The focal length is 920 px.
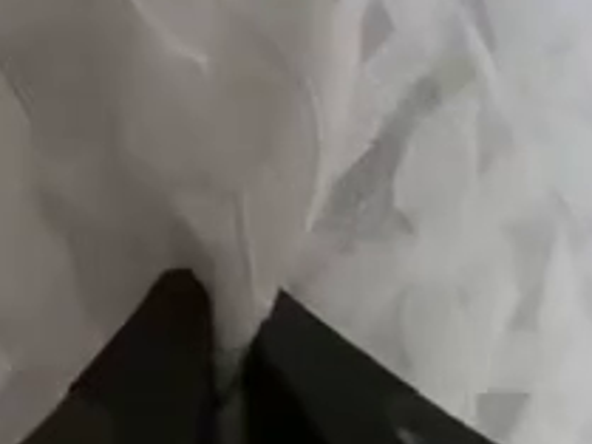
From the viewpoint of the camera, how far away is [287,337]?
8.9cm

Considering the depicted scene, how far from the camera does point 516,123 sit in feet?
0.440

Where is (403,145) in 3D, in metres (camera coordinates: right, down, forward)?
(0.014, -0.011, 0.130)

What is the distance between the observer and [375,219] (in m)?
0.131

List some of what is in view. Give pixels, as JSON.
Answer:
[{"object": "fabric", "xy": [154, 72]}]

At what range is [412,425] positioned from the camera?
7.3 cm

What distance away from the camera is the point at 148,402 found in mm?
73

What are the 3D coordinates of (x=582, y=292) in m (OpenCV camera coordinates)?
(0.040, 0.010, 0.142)

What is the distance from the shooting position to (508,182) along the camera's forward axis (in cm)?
13.6

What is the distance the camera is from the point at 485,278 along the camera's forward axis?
13.8 centimetres

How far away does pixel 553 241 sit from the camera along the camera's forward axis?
0.457ft
